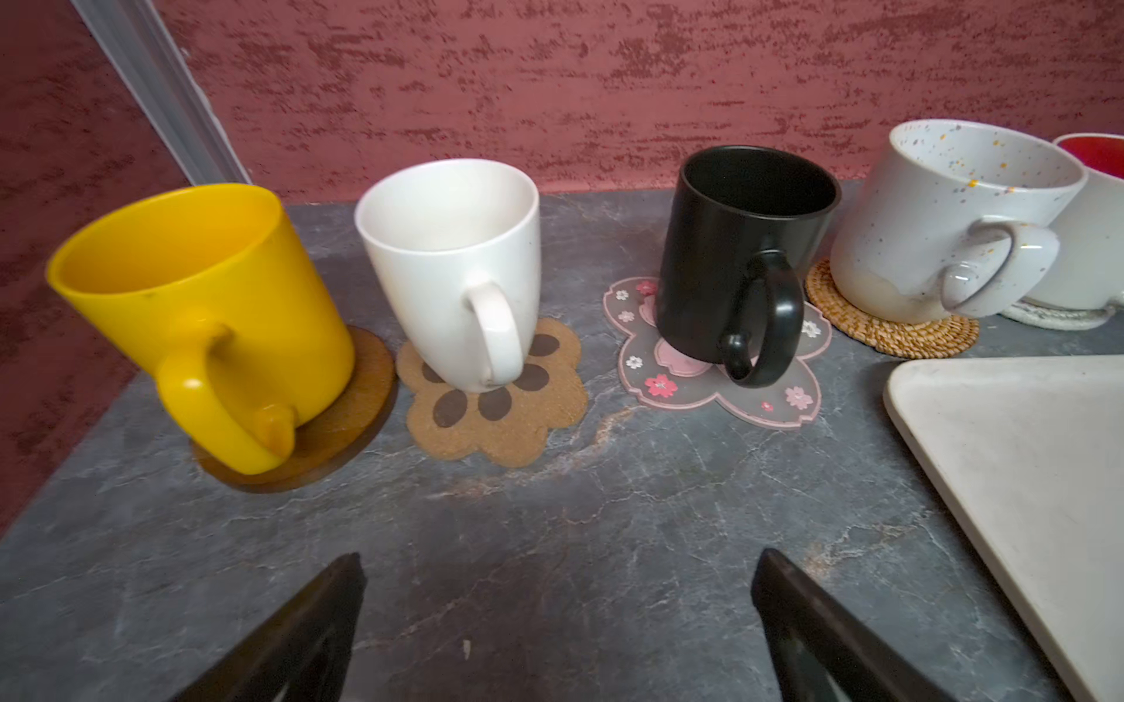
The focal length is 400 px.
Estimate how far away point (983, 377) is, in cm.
23.8
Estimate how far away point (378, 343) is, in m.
0.26
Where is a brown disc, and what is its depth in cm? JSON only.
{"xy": [340, 426], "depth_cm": 22.0}
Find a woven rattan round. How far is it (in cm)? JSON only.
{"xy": [894, 334], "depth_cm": 26.4}
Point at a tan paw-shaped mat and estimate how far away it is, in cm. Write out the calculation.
Pixel: (505, 426)
Endpoints: (407, 416), (582, 383)
Size in the image = √((582 - 407)² + (416 - 383)²) = 178 px
Actual size ≈ 10.4 cm
Distance = focal length · actual size / size in the image = 400 · 10.4 / 178 = 23.4 cm
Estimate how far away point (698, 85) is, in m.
0.38
